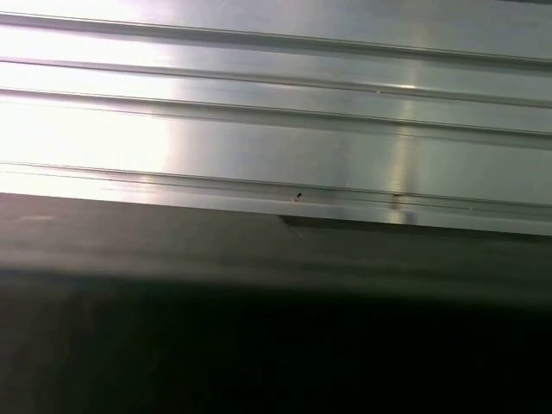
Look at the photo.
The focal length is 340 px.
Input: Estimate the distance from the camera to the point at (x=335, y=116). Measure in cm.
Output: 18.8 centimetres
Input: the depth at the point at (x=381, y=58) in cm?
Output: 18.2 centimetres
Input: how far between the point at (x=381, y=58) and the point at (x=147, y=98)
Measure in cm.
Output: 12.8 centimetres
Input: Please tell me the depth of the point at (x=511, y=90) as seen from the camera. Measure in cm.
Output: 18.2 centimetres
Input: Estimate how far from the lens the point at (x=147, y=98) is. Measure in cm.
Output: 18.4 centimetres
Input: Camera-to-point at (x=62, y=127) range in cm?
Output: 18.5 centimetres
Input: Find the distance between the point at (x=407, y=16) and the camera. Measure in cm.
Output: 18.0 centimetres
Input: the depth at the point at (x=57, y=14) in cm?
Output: 17.8 centimetres
